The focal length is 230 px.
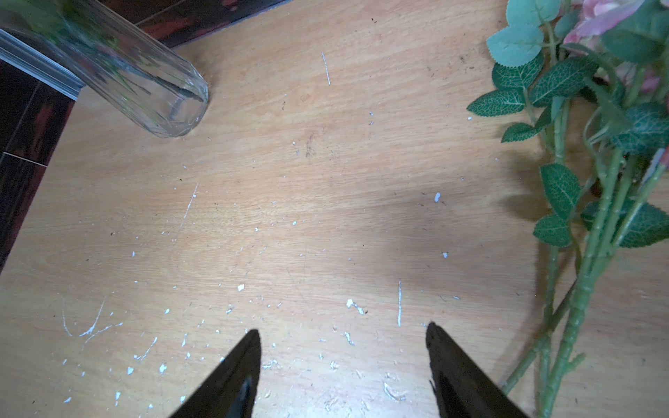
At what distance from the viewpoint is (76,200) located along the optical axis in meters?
0.400

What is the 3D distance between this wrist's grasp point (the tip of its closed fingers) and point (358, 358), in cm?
11.0

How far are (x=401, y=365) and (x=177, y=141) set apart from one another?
0.395 meters

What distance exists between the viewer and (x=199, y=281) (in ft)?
0.855

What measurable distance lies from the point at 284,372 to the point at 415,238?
0.156 m

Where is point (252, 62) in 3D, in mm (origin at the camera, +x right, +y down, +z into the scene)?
(-127, -198, 345)

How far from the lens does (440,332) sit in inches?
3.38

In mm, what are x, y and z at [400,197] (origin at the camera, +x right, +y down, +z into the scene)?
(56, -8, 211)

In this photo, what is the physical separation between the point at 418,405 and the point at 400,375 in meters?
0.019

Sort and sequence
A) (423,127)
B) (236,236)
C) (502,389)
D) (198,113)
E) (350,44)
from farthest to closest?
(198,113) > (350,44) > (236,236) > (423,127) > (502,389)

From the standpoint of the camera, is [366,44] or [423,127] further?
[366,44]

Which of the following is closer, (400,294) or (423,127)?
(400,294)

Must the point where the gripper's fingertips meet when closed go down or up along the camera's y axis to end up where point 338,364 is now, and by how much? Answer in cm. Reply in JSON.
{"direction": "down", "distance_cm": 6.8}

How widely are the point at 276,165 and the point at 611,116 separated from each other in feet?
0.882

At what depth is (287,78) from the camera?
0.309 meters

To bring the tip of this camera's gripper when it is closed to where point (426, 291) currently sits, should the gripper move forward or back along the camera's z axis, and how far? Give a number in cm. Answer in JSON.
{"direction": "forward", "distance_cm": 8.7}

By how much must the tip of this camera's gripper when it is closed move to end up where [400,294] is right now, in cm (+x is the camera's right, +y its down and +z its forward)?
(4.9, 1.5, 9.3)

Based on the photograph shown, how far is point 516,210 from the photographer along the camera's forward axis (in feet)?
0.582

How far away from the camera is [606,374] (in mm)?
138

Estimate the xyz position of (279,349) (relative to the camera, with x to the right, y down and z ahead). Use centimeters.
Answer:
(-5.3, 11.8, 20.9)

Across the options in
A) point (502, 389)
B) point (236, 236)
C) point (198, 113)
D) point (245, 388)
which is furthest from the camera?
point (198, 113)

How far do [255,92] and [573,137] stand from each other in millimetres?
341

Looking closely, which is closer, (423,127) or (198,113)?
(423,127)

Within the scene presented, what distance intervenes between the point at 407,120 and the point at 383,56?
8.7 centimetres

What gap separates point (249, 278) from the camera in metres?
0.240

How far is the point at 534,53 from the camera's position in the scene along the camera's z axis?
18.9cm

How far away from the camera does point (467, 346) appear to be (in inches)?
6.46
